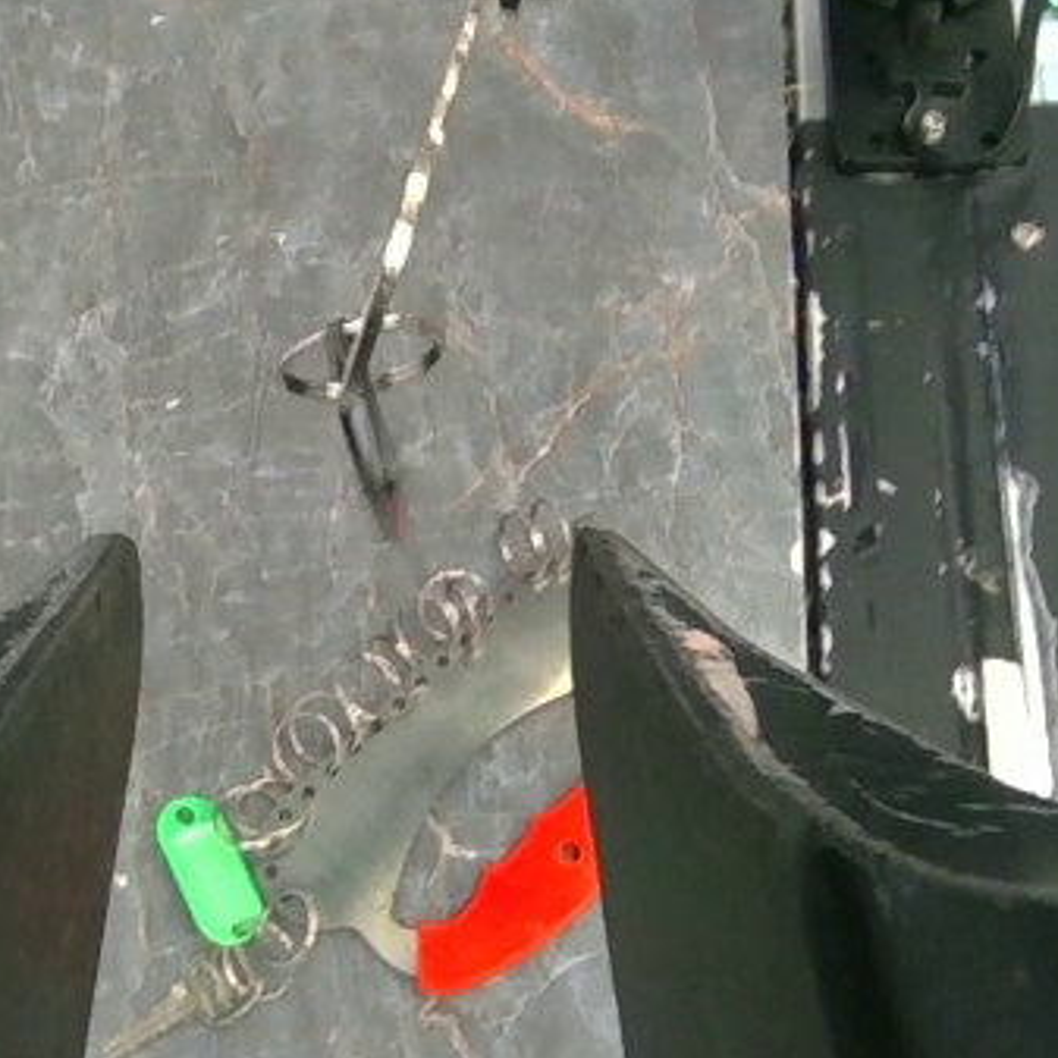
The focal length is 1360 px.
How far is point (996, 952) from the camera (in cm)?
4.5
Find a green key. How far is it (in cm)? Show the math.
Position in the image: (202, 855)
Edge pixels: (176, 799), (244, 941)
Apparent span = sqrt((244 - 176)^2 + (941 - 799)^2) = 157 px
Physical span: about 4.9 cm
Distance from the camera = focal length * physical span / apparent span = 1360 * 4.9 / 157 = 42.4 cm
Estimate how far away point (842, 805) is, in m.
0.078
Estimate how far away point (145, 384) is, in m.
0.511
